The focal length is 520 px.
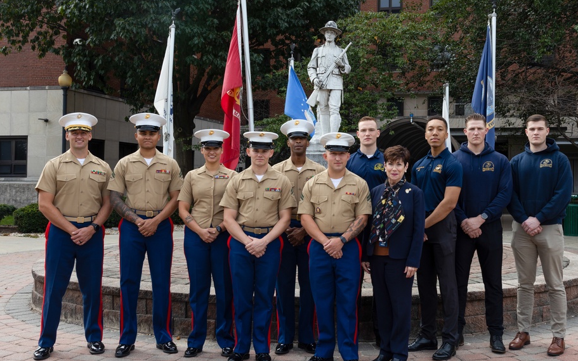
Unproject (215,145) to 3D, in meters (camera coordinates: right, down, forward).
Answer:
(-0.75, -0.35, 5.28)

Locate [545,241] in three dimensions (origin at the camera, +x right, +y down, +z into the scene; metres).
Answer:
(2.50, 0.60, 5.04)

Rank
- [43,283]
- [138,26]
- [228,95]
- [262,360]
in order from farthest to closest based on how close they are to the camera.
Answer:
[138,26] > [228,95] > [43,283] > [262,360]

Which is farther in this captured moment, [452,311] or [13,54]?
[13,54]

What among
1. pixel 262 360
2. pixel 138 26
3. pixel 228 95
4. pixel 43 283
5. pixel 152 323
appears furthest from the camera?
pixel 138 26

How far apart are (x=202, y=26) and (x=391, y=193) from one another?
14.3 m

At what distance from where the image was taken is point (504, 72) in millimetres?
20037

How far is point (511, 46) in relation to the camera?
19.2m

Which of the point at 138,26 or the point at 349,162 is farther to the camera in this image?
the point at 138,26

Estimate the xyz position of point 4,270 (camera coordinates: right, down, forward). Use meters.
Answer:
(-5.31, 1.68, 9.79)

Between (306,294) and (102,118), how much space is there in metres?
20.4

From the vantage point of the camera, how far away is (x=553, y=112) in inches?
707

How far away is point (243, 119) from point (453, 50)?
12941 mm

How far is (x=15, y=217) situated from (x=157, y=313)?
1315 cm

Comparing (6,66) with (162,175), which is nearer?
(162,175)

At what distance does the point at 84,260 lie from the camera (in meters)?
5.09

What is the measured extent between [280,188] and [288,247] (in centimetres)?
62

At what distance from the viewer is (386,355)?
4.66 metres

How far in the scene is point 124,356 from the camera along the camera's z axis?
491 centimetres

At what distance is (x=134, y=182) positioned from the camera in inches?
203

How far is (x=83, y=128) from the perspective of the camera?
5.17 m

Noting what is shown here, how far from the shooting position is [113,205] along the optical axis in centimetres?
511

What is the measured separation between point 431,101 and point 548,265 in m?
28.0
